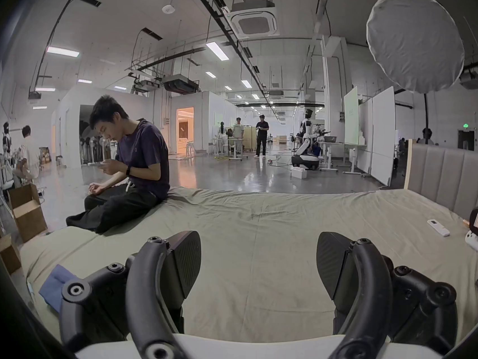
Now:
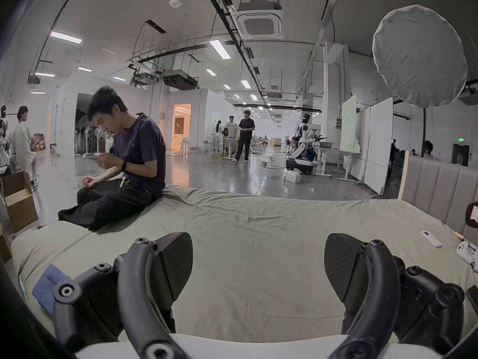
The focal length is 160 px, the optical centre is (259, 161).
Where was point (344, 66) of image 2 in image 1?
[343, 58]
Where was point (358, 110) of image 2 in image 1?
[360, 101]
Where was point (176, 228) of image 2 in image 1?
[181, 227]
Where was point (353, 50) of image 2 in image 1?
[350, 42]
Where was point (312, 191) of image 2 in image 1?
[320, 186]
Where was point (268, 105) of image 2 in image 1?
[271, 104]
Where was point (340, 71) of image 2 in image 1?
[339, 64]
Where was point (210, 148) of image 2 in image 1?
[216, 150]
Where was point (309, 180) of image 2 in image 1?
[316, 175]
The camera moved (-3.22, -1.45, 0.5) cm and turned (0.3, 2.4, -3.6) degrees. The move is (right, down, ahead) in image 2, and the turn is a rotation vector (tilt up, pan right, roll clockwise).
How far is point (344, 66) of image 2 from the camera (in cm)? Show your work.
Match in image 1: (343, 58)
Lens distortion: too large to triangulate
Depth ≈ 510.9 cm
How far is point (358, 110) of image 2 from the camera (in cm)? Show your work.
Match in image 1: (360, 101)
Lens distortion: too large to triangulate
Depth ≈ 371.2 cm
